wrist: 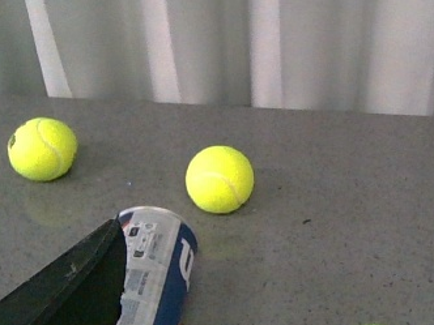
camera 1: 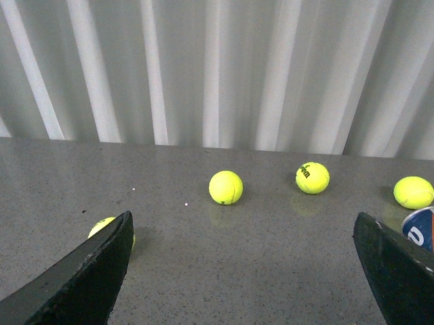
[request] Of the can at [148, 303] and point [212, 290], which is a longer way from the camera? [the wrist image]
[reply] point [212, 290]
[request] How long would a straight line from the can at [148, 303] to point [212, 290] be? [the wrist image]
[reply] around 99 millimeters
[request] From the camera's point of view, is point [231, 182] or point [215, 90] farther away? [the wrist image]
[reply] point [215, 90]
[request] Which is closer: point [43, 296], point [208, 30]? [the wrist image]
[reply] point [43, 296]
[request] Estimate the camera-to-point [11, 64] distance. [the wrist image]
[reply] around 802 millimeters
